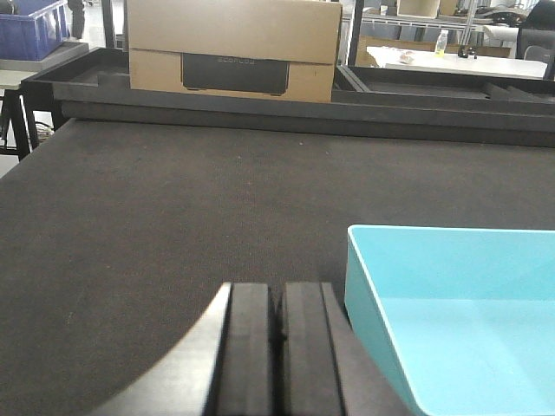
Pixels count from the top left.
the depth at the dark blue crate near column 30, row 30, in centimetres? Tell me briefly.
The camera is 128.2 centimeters from the dark blue crate near column 30, row 30.
Estimate how far from the lens the cardboard box near column 231, row 48 is. (in centimetres) Tell me briefly.
It's roughly 93.7 centimeters from the lens.
What's the distance from my viewpoint to the spot at pixel column 486, row 289, in centimetres? Tell me briefly.
I'd estimate 53.1 centimeters.
